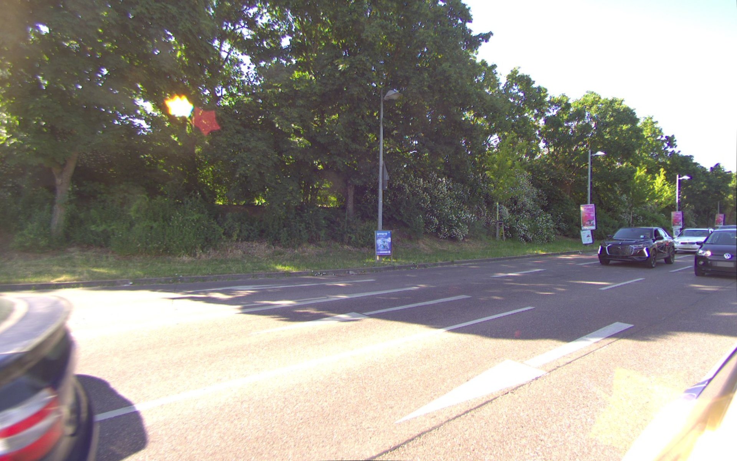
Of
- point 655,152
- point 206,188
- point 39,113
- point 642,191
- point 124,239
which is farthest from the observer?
point 655,152

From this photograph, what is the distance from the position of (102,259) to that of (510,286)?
38.0ft

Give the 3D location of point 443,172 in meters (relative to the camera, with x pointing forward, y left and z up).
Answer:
(27.10, -5.67, 3.68)

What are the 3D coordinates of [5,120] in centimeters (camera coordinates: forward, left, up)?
(990, 930, 264)

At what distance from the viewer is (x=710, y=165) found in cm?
4812

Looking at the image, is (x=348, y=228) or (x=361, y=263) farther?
(x=348, y=228)

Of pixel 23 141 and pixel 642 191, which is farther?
pixel 642 191

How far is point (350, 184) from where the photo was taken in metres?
17.2

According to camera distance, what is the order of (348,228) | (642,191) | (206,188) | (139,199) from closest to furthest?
1. (139,199)
2. (348,228)
3. (206,188)
4. (642,191)

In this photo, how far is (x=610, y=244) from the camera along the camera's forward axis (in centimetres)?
1463

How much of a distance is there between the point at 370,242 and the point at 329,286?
7.37 meters

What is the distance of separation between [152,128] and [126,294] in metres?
5.95

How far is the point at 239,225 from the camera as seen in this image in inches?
581

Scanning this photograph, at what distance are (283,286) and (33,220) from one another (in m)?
8.95

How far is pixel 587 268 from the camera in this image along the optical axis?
13.3m

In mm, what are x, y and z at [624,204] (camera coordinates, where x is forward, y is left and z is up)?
(36684, -25156, 1955)

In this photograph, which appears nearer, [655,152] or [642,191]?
[642,191]

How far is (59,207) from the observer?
38.1 feet

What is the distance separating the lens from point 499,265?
46.6 feet

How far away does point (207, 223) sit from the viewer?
13.4 metres

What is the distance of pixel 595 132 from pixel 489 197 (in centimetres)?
1121

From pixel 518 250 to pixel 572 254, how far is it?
3.30 m

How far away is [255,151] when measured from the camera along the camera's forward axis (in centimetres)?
1244
